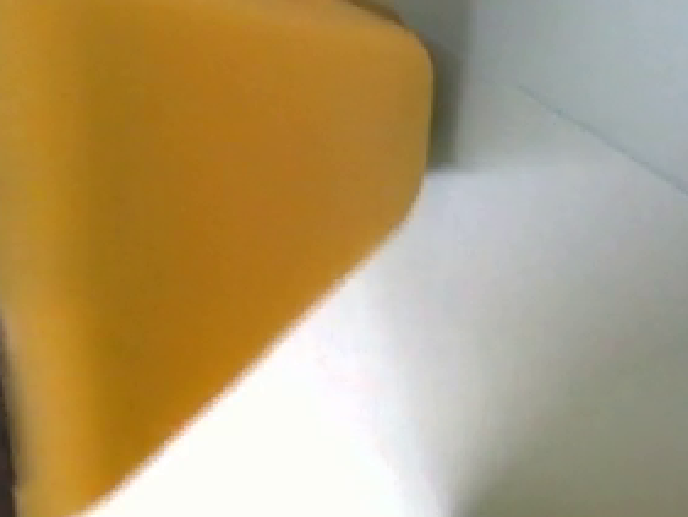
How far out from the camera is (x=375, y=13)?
0.072 meters

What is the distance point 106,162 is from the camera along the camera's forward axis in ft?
0.162

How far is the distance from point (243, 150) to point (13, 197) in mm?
14

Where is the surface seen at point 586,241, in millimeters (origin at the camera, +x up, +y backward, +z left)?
(1, -74, -19)

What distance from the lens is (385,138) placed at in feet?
0.231

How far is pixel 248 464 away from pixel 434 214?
4.2cm

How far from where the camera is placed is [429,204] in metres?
0.083

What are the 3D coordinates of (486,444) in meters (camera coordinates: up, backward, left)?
(-0.017, -0.087, -0.013)

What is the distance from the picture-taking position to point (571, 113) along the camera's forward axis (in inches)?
2.83

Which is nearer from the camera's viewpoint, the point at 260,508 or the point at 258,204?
the point at 258,204

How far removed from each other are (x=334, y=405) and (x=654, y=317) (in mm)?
37

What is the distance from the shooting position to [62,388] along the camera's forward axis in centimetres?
5.4

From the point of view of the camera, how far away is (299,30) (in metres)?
0.059

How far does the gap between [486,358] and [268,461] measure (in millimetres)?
33

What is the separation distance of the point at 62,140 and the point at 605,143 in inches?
1.60

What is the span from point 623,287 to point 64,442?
42 millimetres

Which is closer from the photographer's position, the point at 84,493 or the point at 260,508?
the point at 84,493

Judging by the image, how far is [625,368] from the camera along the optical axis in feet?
0.249

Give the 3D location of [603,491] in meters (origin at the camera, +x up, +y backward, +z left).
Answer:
(-0.020, -0.081, -0.022)

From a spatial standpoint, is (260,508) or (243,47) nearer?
(243,47)

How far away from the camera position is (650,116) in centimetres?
6.8
